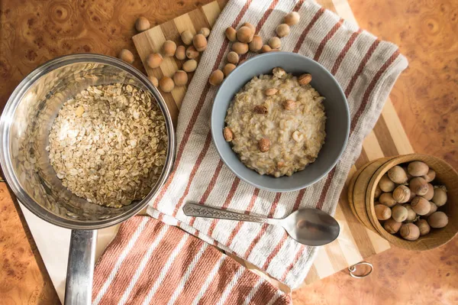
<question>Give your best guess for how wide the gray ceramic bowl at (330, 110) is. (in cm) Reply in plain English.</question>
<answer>Probably around 15.5 centimetres.</answer>
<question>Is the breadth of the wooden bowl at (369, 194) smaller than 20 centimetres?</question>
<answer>yes</answer>
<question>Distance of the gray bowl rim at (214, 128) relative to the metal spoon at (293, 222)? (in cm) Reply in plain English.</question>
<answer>Roughly 15.3 centimetres.</answer>
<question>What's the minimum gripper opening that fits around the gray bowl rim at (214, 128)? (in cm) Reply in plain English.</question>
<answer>My estimate is 15.5 centimetres.</answer>
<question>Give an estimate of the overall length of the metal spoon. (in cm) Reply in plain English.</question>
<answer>Looks like 18.9 centimetres.</answer>
